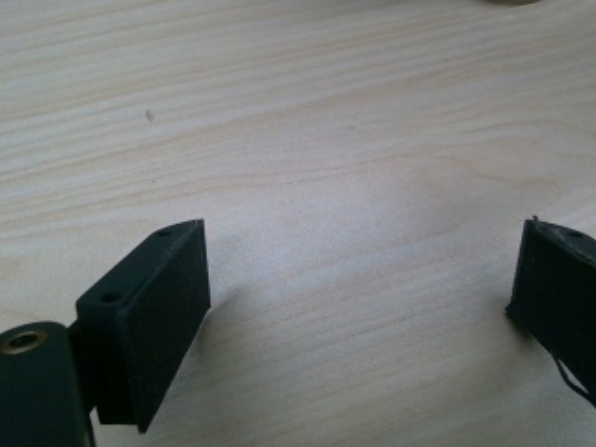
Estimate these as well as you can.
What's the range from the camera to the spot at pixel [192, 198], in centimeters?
12.5

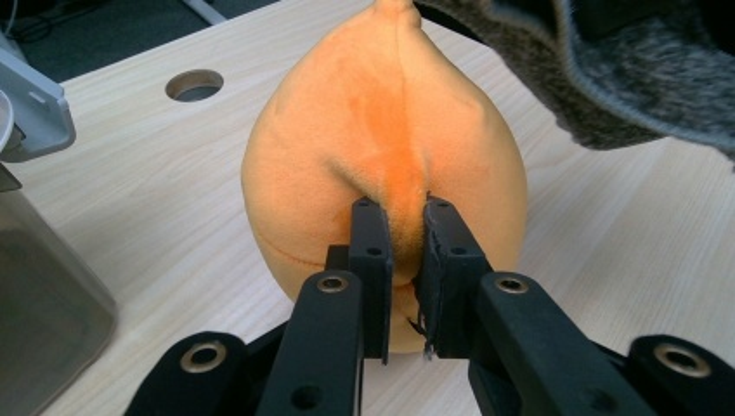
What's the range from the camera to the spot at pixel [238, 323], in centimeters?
20.0

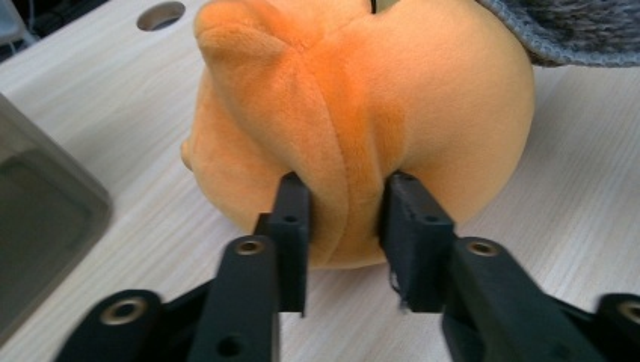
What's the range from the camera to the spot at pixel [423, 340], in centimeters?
14.2

